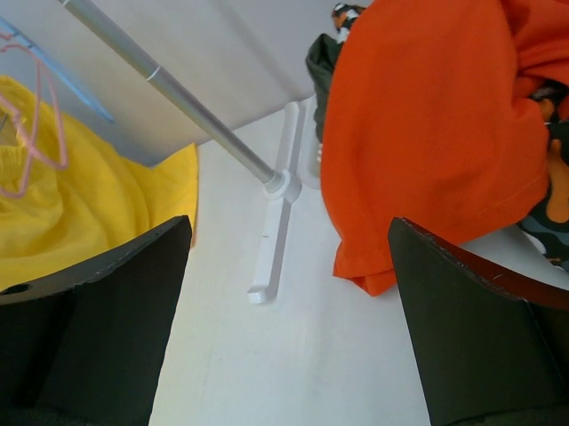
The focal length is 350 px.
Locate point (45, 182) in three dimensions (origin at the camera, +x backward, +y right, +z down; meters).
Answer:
(-0.569, -0.401, -0.043)

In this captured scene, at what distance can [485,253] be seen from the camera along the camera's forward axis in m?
0.34

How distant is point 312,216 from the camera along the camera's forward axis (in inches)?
20.30

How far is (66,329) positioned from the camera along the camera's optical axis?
6.9 cm

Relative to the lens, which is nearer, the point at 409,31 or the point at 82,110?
the point at 409,31

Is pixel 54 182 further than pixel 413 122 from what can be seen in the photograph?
Yes

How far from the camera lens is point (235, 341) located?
0.46 meters

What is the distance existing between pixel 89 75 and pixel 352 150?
56.9cm

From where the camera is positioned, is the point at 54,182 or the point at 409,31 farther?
the point at 54,182

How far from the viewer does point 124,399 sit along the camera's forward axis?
0.308 feet

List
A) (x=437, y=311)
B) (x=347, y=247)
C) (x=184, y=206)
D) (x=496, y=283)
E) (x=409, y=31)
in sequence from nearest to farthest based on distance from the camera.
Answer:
(x=496, y=283) < (x=437, y=311) < (x=409, y=31) < (x=347, y=247) < (x=184, y=206)

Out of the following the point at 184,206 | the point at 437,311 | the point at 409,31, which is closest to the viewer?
the point at 437,311

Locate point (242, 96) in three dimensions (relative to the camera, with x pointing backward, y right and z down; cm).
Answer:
(-62.8, -7.7, -20.6)

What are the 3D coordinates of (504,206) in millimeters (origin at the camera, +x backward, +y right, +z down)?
(-234, 154, -1)

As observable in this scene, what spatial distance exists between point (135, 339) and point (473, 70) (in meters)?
0.28

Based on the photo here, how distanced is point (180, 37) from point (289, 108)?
216 mm

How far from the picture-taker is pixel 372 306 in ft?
1.25

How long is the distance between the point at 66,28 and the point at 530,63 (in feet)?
2.16

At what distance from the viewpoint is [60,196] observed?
0.58m

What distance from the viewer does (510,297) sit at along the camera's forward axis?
69 millimetres

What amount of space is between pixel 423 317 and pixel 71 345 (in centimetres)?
10.1

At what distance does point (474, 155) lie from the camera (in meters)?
0.25

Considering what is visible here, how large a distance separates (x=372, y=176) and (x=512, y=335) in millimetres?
242
